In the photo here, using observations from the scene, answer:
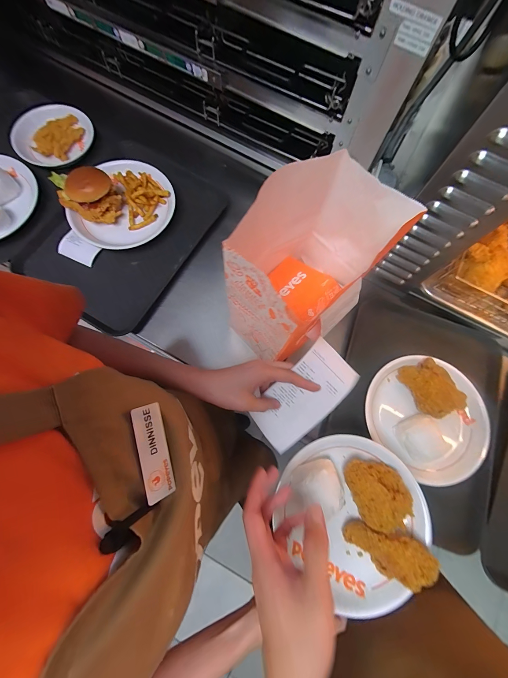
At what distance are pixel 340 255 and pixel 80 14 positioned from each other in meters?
0.695

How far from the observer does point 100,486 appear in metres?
0.194

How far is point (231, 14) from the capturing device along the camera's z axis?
1.543 ft

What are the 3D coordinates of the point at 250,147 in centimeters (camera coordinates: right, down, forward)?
(-0.9, -46.0, 66.1)

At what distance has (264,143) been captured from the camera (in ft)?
2.098

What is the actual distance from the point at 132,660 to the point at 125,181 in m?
0.741

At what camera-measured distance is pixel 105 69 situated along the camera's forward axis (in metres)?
0.646

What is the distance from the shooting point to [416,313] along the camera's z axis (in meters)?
0.587

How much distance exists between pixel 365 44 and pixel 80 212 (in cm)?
57.1

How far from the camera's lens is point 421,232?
43.6 centimetres

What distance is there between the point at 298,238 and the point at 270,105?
11.23 inches

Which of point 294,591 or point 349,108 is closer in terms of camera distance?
point 294,591

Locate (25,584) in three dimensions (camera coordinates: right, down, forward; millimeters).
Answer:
(-127, 136, 153)

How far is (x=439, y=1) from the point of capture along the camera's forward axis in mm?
337

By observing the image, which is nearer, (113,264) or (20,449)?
(20,449)

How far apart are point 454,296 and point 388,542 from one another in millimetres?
460

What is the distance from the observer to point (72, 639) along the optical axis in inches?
6.11

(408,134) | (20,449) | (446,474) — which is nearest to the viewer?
(20,449)

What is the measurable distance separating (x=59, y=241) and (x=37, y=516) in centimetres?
58.3

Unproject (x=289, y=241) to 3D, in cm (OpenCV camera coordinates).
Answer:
(6.3, -17.2, 48.7)

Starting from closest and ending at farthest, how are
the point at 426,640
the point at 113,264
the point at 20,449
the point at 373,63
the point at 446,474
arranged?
1. the point at 20,449
2. the point at 426,640
3. the point at 373,63
4. the point at 446,474
5. the point at 113,264

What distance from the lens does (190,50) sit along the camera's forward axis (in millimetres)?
530

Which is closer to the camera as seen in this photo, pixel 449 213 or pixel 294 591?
pixel 294 591
